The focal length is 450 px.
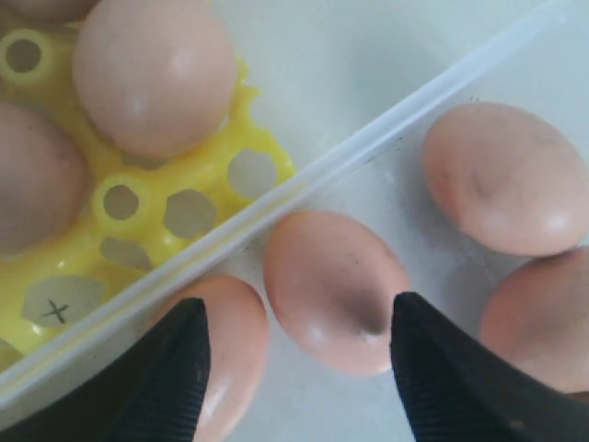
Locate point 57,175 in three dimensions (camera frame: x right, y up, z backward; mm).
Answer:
(-66, 8, -128)

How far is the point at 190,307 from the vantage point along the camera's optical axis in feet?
0.35

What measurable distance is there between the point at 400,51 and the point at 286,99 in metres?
0.05

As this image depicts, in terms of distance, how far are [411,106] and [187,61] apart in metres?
0.10

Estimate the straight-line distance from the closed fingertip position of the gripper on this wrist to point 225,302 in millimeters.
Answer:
24

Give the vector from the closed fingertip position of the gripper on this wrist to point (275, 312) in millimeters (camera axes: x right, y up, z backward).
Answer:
(-7, 0, -20)

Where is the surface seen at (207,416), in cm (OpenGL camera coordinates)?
(-1.8, -4.5, -9.7)

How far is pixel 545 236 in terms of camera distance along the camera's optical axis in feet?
0.44

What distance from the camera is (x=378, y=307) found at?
10.8 centimetres

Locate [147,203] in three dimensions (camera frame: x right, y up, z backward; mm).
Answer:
(-44, 0, -139)

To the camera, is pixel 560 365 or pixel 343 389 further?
pixel 343 389

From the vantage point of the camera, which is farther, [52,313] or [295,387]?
[295,387]

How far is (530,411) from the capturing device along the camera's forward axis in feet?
0.22

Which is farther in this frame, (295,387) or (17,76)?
(295,387)

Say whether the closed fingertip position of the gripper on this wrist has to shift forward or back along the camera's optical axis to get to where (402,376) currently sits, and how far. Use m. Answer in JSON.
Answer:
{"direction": "back", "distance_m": 0.027}

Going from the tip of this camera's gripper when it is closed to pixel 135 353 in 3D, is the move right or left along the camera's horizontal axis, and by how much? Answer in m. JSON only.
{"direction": "left", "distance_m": 0.032}

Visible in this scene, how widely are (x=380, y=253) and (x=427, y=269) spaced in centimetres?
5.1

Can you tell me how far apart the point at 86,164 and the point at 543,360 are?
14.7cm

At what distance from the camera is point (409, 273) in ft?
0.58

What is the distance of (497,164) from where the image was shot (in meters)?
0.14

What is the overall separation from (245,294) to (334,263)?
0.03 m

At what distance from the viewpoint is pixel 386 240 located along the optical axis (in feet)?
0.58

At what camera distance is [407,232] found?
17.7 cm

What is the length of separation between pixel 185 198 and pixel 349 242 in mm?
60

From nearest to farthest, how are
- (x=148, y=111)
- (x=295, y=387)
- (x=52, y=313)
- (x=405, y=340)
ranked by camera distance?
(x=405, y=340), (x=148, y=111), (x=52, y=313), (x=295, y=387)

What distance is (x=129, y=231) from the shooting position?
5.46 inches

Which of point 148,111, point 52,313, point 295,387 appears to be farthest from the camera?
point 295,387
